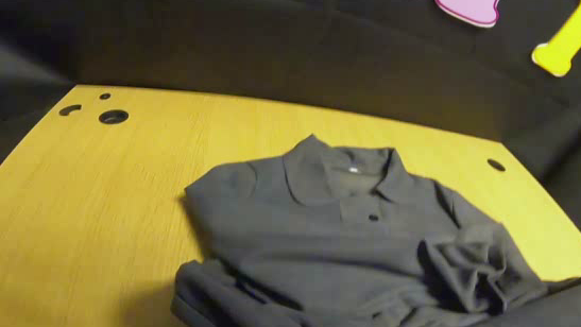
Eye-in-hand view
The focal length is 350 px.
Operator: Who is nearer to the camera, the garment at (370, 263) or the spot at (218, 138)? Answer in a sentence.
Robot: Comparing how far the garment at (370, 263) and the spot at (218, 138) are from the camera, the nearer is the garment at (370, 263).
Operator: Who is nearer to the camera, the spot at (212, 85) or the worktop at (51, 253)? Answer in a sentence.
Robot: Comparing how far the spot at (212, 85) and the worktop at (51, 253) are from the camera, the nearer is the worktop at (51, 253).
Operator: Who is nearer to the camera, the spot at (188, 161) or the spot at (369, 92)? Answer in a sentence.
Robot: Comparing how far the spot at (188, 161) and the spot at (369, 92) are from the camera, the nearer is the spot at (188, 161).
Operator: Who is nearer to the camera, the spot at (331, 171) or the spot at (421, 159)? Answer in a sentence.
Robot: Comparing how far the spot at (331, 171) and the spot at (421, 159) are from the camera, the nearer is the spot at (331, 171).
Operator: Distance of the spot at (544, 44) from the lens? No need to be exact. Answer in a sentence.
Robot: The spot at (544, 44) is at a depth of 55 centimetres.
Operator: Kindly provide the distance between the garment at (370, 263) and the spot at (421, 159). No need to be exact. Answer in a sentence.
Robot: Going straight from the garment at (370, 263) to the spot at (421, 159) covers 38 centimetres.
